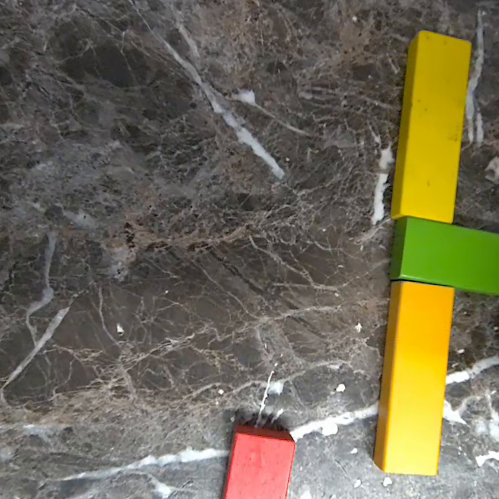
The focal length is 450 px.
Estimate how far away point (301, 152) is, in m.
0.23
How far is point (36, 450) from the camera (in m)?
0.21
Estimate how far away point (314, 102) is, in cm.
23.5
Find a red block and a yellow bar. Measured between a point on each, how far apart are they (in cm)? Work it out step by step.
Red block: at (263, 452), depth ~ 21.4 cm
Yellow bar: at (418, 333), depth ~ 22.8 cm
Gap in the image plane ~ 9.4 cm
Depth gap = 22.8 - 21.4 = 1.4 cm
Straight-line distance = sqrt(gap in the image plane**2 + depth gap**2) = sqrt(9.4**2 + 1.4**2) = 9.5 cm
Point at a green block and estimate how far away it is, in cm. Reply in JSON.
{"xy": [440, 253], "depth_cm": 22.9}
